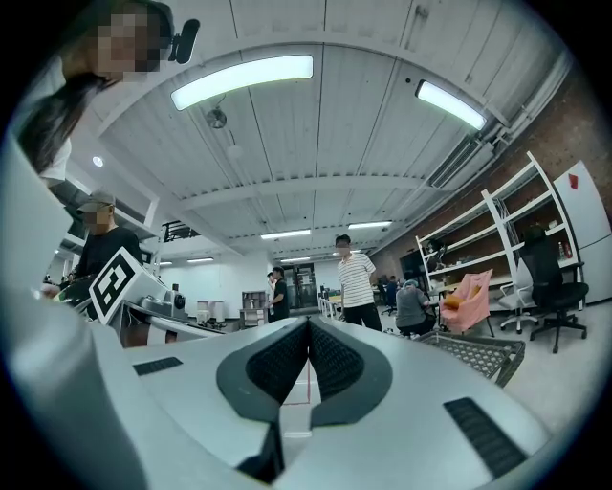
Query: For this image, determine the depth of point 179,213.
A) 2.30 meters
B) 1.15 meters
Result: A)
Query: How far off is point 176,210 from whoever took this picture?
A) 2.19 meters
B) 0.53 meters
C) 1.08 meters
Result: A)
Query: How far away does point 358,261 sit from the point where this was shot?
A) 0.92 meters
B) 5.61 meters
C) 3.08 meters
D) 1.69 meters
Result: D)
